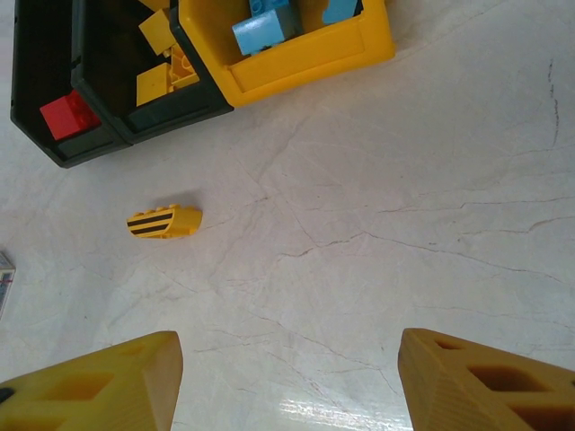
fingertip-nearest of the striped yellow lego at pixel (x=172, y=222), the yellow-orange bin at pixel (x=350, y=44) ... The yellow-orange bin
